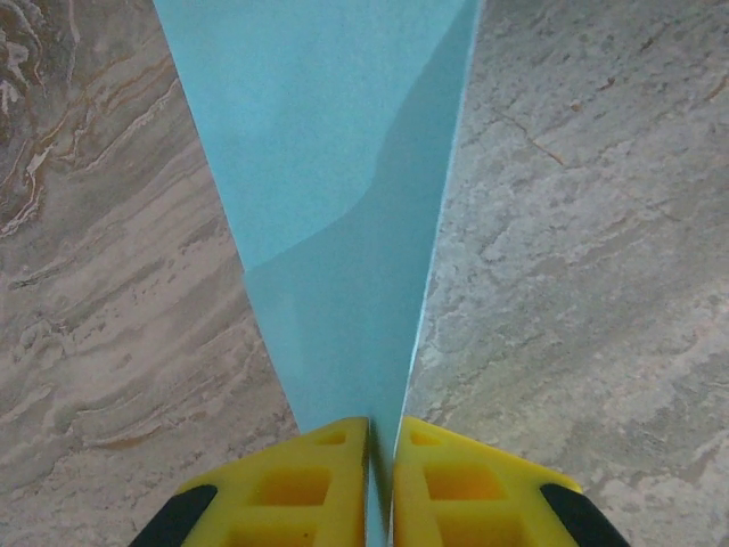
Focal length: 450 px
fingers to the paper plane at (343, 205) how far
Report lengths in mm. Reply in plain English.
About 55 millimeters.
